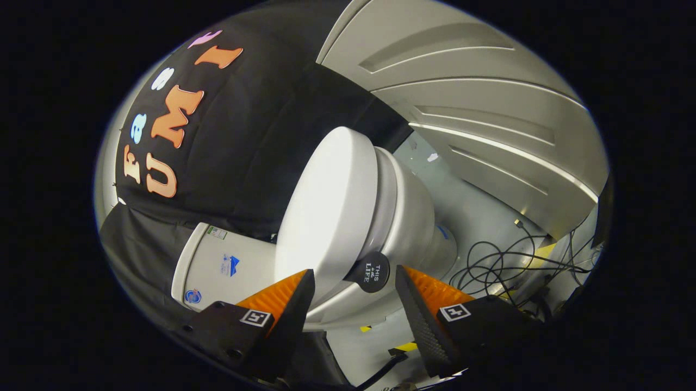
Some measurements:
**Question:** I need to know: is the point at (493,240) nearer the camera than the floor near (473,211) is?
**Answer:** Yep.

